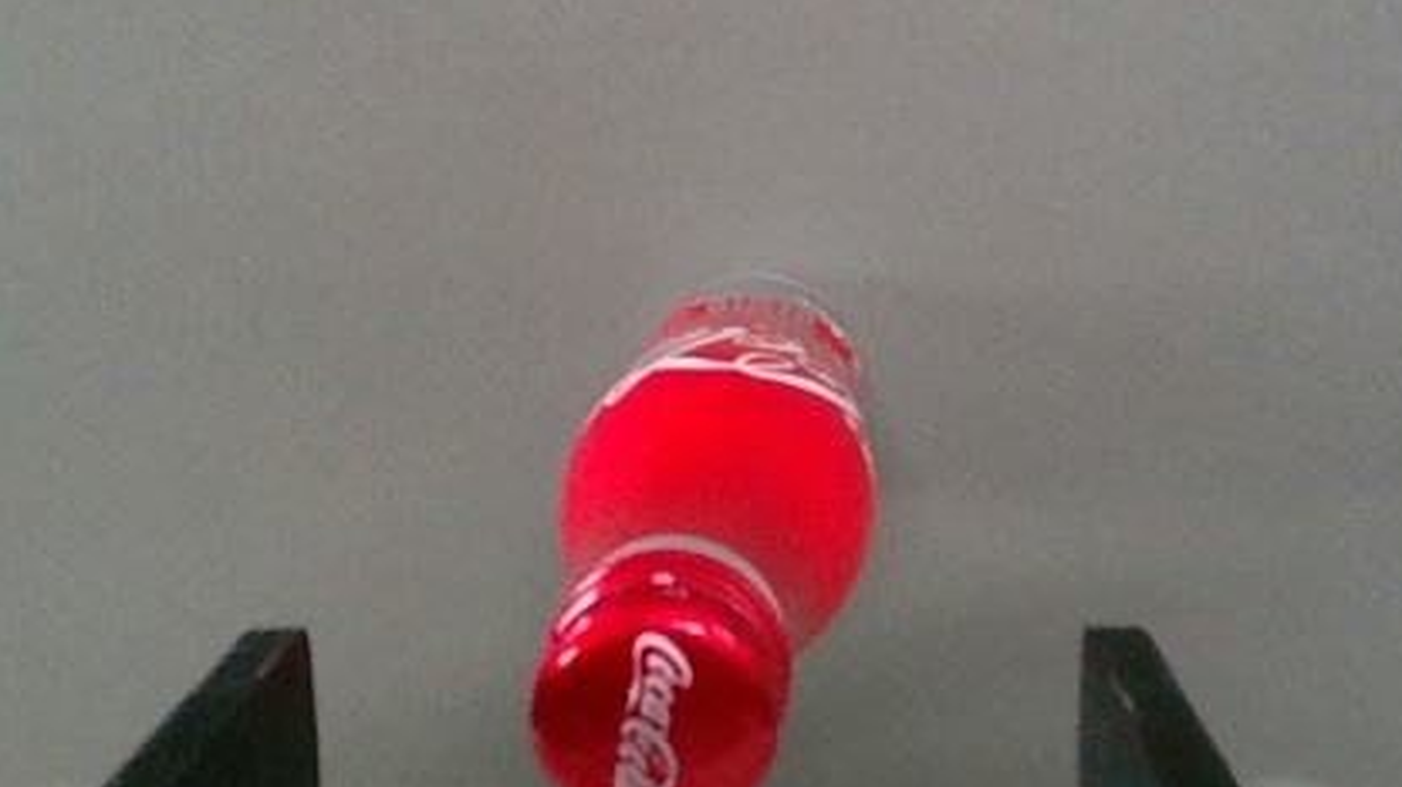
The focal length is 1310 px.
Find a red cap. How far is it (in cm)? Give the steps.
Location: (663, 673)
Endpoints: (544, 654), (778, 732)
Apparent size = sqrt((778 - 544)^2 + (732 - 654)^2) = 247 px
Actual size: about 2.5 cm
Distance from the camera = focal length * actual size / apparent size = 1310 * 2.5 / 247 = 13.3 cm
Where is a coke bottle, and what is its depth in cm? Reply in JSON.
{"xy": [717, 488], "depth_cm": 17.4}
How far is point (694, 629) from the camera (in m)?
0.13
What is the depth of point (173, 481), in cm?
33.0
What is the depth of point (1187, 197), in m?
0.32
